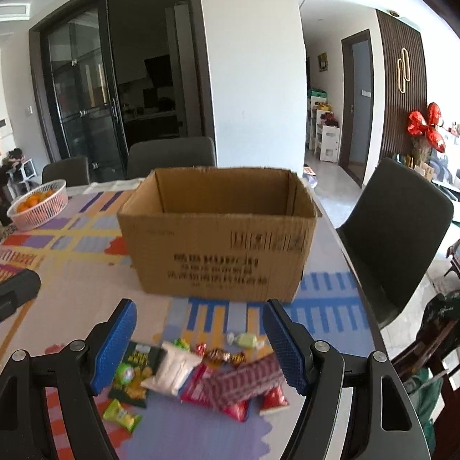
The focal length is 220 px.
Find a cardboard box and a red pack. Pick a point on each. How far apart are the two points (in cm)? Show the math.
Cardboard box: pixel (205, 232), depth ≈ 23.9 cm
Red pack: pixel (193, 394), depth ≈ 19.8 cm
Offset across the image ≈ 17.8 cm
Depth offset = 23.9 − 19.8 = 4.1 cm
Total distance = √(offset across the image² + depth offset²) = √(17.8² + 4.1²) = 18.3 cm
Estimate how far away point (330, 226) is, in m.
0.439
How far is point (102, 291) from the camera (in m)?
0.356
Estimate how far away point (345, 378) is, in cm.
5.8
